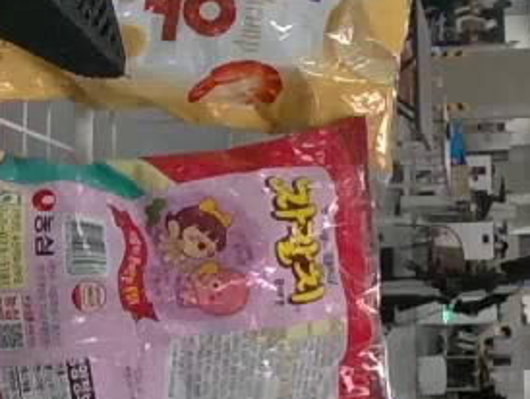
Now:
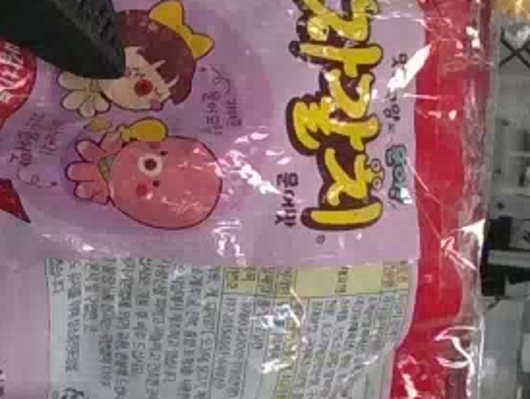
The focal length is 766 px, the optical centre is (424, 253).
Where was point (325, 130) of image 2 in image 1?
[293, 253]
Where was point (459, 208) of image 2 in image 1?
[364, 281]
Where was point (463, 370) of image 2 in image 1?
[377, 371]
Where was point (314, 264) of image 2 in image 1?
[295, 323]
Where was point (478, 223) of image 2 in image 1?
[375, 286]
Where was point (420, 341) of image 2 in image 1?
[352, 357]
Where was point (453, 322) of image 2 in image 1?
[368, 344]
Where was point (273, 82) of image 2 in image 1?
[265, 233]
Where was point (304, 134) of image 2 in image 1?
[284, 257]
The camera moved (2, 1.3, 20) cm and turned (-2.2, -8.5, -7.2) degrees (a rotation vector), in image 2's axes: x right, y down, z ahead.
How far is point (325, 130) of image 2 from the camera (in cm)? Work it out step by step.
Match in image 1: (293, 253)
Lens distortion: small
Corrected for the turn = (293, 253) rotated by (2.2, 8.5, 7.2) degrees = (410, 215)
Shift in x = 410 - 325 = 85 px
Pixels from centre = 410 - 424 = -14 px
Depth = (focal length * move right - pixels from centre * move ahead) / shift = (766 * 2 - (-14) * 20) / 85 = (1532 - (-280)) / 85 = 1812 / 85 = 21.3 cm
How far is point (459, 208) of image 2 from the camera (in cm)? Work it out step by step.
Match in image 1: (364, 281)
Lens distortion: small
Corrected for the turn = (364, 281) rotated by (2.2, 8.5, 7.2) degrees = (476, 251)
Shift in y = 251 - 208 = 43 px
Pixels from centre = 251 - 253 = -2 px
Depth = (focal length * move down - pixels from centre * move ahead) / shift = (766 * 1.3 - (-2) * 20) / 43 = (995.8 - (-40)) / 43 = 1035.8 / 43 = 24.1 cm
